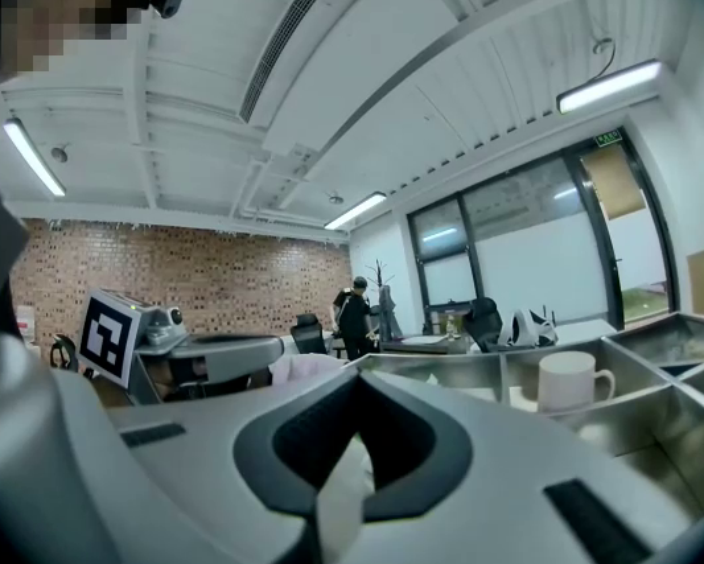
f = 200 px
Tell me the distance from the camera to point <414, 254>. Measure in feet. Answer: Point <414, 254> sits about 10.8 feet away.
Tell me whether point <354, 116> is closer to the camera than point <476, 210>. (Y/N) Answer: Y
Please tell me the depth of point <219, 304> as seen from the camera. Measure in feet. Answer: Around 9.3 feet.
Camera distance of point <427, 262>, in feet? Answer: Looks like 10.6 feet.
How far are point <476, 210> and point <444, 267> from each other, in feet? Answer: That's roughly 3.3 feet.
Please compute the straight-line distance between point <427, 262> and point <219, 304>. Measure in feet. Answer: I get 11.2 feet.
